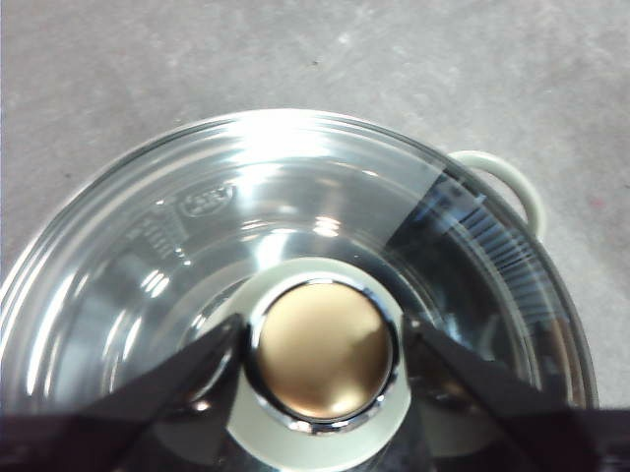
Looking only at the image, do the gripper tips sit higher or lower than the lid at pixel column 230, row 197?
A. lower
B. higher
A.
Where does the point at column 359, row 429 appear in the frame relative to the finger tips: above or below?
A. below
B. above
A.
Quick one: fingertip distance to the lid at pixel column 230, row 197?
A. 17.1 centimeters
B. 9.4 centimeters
B.
